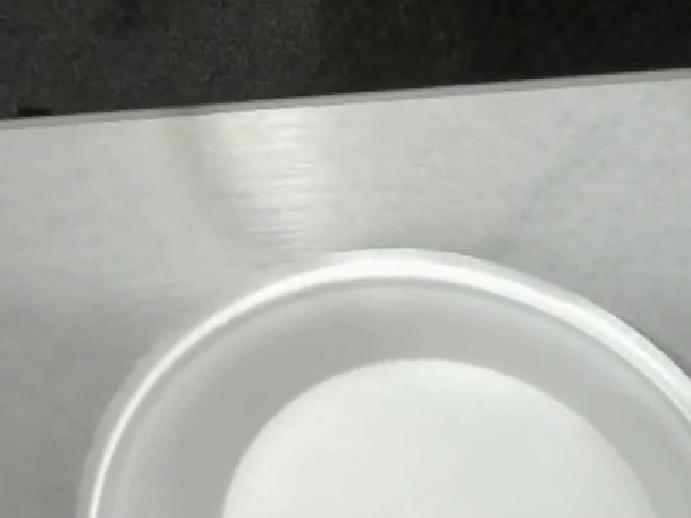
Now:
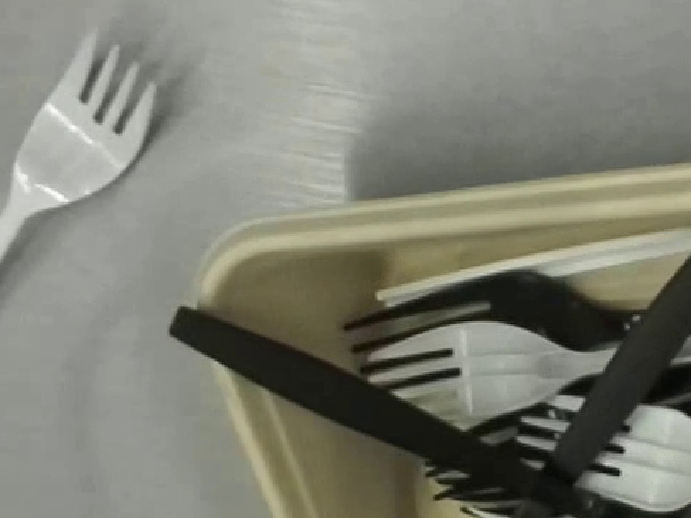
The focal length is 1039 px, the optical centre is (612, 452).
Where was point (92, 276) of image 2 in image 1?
out of view
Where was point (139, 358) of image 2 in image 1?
out of view
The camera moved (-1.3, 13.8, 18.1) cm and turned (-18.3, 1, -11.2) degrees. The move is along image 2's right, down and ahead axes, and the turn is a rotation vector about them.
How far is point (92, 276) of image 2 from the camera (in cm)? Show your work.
Same point in image 1: out of view, so can't triangulate
Depth by eye ≈ 28.7 cm
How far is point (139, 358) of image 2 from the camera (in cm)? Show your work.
Same point in image 1: out of view, so can't triangulate
Depth by eye ≈ 30.0 cm
